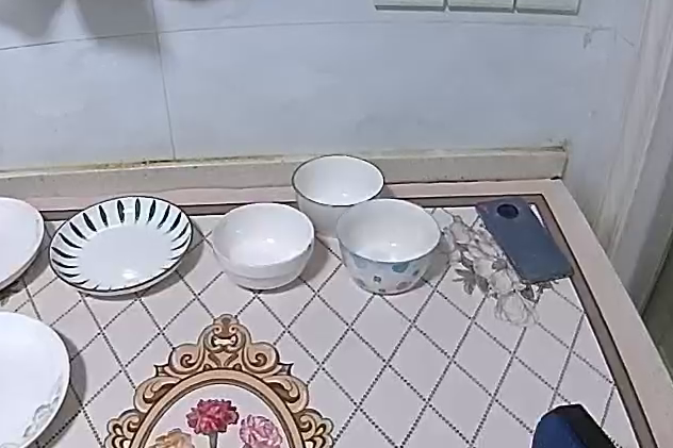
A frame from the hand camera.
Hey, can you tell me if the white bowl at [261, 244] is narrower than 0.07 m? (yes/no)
no
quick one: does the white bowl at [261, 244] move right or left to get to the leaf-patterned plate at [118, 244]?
left
